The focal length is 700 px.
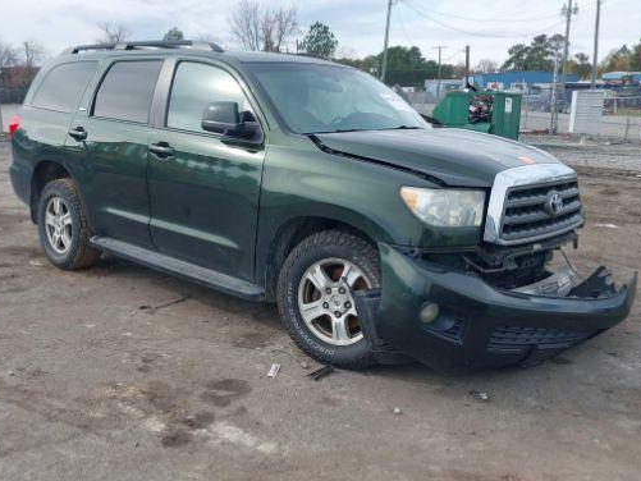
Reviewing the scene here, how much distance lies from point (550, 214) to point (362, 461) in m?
1.89

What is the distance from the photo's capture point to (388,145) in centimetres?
421

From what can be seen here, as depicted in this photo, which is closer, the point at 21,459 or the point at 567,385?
the point at 21,459

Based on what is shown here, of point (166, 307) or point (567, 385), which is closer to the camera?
point (567, 385)

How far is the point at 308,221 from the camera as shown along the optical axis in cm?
434

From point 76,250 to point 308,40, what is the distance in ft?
190

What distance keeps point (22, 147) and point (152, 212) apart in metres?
2.07

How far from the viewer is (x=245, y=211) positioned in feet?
14.8

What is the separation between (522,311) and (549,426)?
596 millimetres

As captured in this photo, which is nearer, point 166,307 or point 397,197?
point 397,197

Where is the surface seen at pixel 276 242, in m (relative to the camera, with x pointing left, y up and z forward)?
(0.28, -0.01, 4.45)

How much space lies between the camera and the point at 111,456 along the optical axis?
3.24 meters

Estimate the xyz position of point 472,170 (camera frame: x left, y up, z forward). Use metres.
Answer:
(-0.84, 0.38, 3.92)

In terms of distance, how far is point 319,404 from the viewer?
382 cm

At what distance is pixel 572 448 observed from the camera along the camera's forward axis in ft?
11.3

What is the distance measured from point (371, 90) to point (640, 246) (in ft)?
12.9

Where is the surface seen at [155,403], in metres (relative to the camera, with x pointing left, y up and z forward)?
(0.89, -0.88, 3.78)

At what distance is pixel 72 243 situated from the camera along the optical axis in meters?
6.05

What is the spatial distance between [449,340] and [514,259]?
75 cm

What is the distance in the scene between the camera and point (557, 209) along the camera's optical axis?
14.0 feet

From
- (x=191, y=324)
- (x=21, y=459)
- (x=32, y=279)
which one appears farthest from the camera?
(x=32, y=279)

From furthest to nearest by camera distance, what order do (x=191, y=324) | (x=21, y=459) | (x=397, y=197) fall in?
(x=191, y=324) → (x=397, y=197) → (x=21, y=459)

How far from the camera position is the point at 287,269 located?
4.32 meters
